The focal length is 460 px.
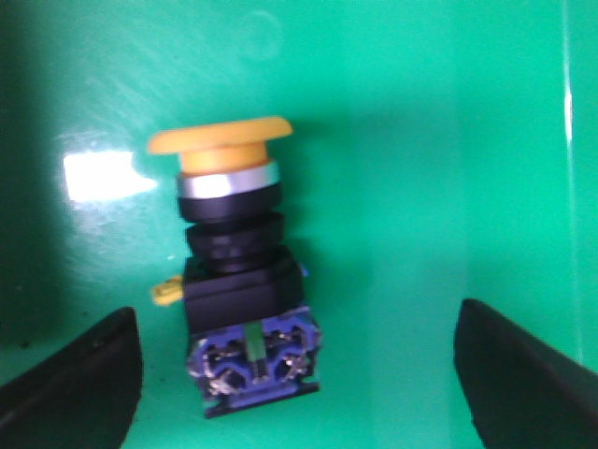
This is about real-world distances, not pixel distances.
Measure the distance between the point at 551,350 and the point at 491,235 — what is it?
0.085 m

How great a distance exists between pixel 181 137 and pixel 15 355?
0.285ft

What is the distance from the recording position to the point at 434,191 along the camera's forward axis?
16.2 cm

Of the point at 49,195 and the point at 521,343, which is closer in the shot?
the point at 521,343

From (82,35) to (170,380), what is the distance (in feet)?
0.355

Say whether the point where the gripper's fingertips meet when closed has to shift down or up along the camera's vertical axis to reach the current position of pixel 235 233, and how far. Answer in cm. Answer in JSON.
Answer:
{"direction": "up", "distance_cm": 2.7}

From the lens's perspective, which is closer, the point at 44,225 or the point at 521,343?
the point at 521,343

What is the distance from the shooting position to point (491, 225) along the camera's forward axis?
6.62 inches

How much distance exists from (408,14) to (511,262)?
96 mm

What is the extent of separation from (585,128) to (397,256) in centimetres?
8.4

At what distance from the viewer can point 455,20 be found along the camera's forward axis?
158mm

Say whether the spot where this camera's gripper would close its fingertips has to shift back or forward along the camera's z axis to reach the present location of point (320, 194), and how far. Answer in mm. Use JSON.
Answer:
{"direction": "forward", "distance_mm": 37}

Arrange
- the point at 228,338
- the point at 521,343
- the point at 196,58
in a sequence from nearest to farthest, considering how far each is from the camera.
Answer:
1. the point at 521,343
2. the point at 228,338
3. the point at 196,58

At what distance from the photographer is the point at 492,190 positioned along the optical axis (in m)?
0.167

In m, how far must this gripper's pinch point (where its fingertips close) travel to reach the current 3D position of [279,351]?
0.013

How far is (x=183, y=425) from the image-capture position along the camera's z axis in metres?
0.152

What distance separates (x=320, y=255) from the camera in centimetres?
15.5

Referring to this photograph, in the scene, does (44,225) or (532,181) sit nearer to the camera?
(44,225)

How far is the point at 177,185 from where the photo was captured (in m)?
0.119

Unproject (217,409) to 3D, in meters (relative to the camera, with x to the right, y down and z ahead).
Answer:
(-0.021, 0.052, 0.124)

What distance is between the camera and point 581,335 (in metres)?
0.181

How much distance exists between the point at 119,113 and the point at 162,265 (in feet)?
0.156

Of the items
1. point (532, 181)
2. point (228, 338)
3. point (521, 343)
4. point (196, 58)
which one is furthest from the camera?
point (532, 181)

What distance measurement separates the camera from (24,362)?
138 millimetres

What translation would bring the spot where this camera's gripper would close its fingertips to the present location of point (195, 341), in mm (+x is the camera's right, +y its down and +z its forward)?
(-29, 1, 4)

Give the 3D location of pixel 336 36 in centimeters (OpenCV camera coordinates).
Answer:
(1.3, -5.7, 15.0)

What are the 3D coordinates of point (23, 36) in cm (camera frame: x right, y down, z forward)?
(-7.6, -5.0, 13.0)
